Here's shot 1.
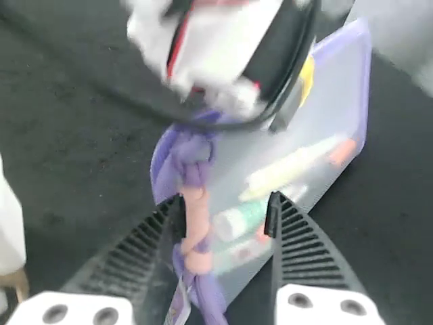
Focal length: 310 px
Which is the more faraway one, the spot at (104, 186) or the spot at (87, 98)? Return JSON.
{"result": "spot at (87, 98)"}
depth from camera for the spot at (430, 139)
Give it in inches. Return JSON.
{"result_in": 13.6}
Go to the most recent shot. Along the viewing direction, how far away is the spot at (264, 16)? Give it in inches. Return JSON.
{"result_in": 4.1}
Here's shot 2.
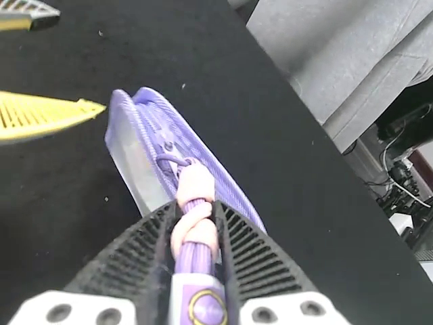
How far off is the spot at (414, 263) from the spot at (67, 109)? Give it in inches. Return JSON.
{"result_in": 21.0}
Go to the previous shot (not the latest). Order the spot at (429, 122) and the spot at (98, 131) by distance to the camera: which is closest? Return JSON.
{"result": "spot at (98, 131)"}
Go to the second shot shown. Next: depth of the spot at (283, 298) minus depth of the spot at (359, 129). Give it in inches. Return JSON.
{"result_in": -24.5}
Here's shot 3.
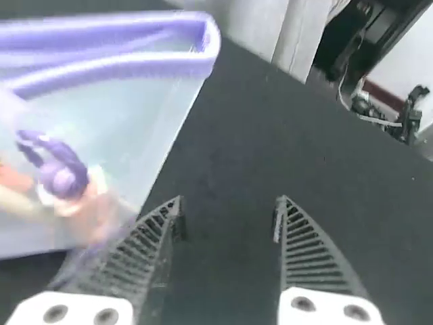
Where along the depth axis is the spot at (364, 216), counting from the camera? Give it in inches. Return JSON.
{"result_in": 13.4}
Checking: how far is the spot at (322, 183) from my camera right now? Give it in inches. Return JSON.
{"result_in": 13.8}
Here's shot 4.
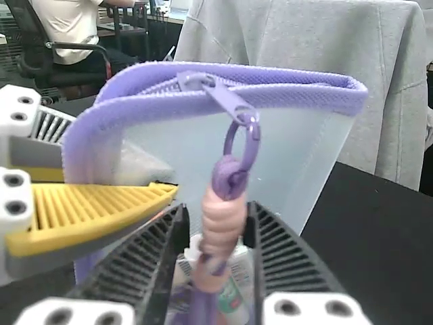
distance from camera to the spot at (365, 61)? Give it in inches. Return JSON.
{"result_in": 22.1}
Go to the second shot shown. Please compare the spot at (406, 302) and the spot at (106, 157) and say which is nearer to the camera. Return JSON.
{"result": "spot at (106, 157)"}
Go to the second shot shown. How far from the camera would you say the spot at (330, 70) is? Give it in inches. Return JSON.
{"result_in": 24.9}
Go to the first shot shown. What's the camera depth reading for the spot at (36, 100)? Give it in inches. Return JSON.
{"result_in": 11.6}
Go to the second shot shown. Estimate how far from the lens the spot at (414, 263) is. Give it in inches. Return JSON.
{"result_in": 18.8}
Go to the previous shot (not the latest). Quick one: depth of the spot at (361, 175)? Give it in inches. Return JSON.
{"result_in": 14.6}
